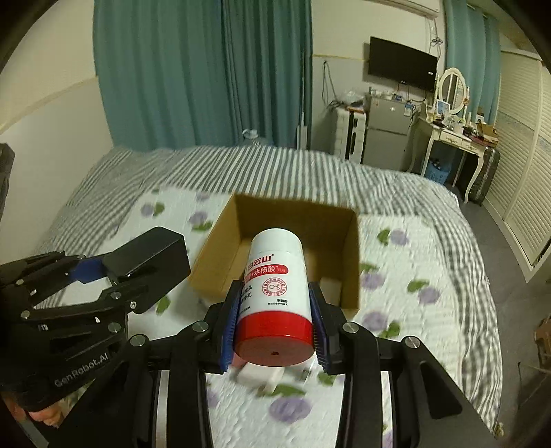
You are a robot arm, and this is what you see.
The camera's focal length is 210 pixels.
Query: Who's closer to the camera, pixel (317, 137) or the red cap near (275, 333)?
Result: the red cap near (275, 333)
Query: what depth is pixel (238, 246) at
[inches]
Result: about 16.7 in
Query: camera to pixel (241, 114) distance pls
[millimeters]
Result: about 2164 mm
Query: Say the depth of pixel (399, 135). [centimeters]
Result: about 157.8 cm
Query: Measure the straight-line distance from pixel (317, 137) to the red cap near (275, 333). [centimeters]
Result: about 240.0 cm
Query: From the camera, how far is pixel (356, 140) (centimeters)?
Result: about 167.5 cm
